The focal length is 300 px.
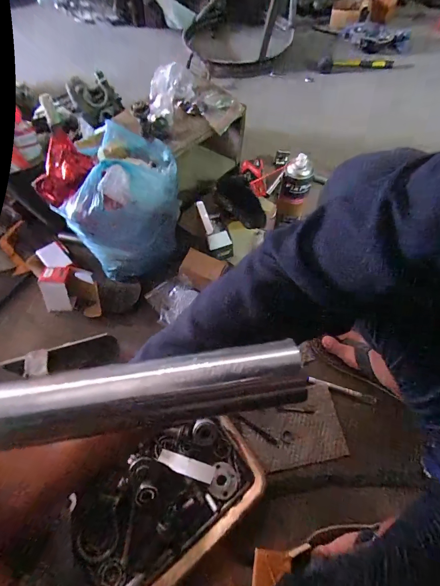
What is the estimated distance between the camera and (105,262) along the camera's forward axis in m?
0.67

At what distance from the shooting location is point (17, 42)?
5.199 feet

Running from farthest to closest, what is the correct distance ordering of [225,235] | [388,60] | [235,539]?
[388,60]
[225,235]
[235,539]

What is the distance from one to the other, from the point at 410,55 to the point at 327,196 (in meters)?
1.32

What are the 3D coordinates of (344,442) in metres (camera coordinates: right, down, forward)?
(0.235, 0.283, 0.573)

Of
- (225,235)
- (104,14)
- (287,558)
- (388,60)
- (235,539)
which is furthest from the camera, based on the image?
(104,14)

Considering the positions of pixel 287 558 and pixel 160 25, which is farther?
pixel 160 25

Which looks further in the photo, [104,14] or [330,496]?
[104,14]

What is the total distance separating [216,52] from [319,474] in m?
1.69

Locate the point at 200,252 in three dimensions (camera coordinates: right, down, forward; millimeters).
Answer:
(-46, -95, 714)

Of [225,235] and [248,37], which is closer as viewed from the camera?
[225,235]

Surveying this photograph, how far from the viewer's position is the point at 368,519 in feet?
1.74

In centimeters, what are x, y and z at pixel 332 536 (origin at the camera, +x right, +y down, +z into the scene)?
(18.4, 39.9, 49.6)

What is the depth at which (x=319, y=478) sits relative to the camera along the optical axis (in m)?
0.56

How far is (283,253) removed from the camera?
0.817ft

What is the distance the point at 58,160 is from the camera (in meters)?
0.52

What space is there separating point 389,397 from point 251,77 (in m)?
1.21

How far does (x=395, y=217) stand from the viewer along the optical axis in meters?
0.21

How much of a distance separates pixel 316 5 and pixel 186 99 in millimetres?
1312

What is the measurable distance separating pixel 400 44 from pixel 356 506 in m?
1.54

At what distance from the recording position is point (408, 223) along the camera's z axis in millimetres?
205

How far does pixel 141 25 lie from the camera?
4.695 ft

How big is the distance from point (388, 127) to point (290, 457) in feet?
3.77
